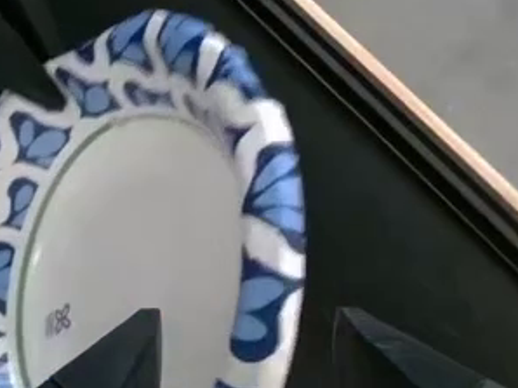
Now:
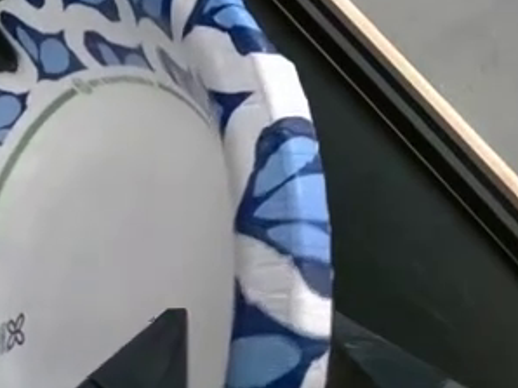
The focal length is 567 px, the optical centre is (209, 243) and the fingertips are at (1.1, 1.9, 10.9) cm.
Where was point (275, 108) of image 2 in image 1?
[268, 135]
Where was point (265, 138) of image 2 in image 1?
[261, 156]
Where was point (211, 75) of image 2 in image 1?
[226, 114]
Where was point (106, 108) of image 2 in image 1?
[136, 138]
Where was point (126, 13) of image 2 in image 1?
[160, 69]
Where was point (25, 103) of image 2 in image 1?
[68, 136]
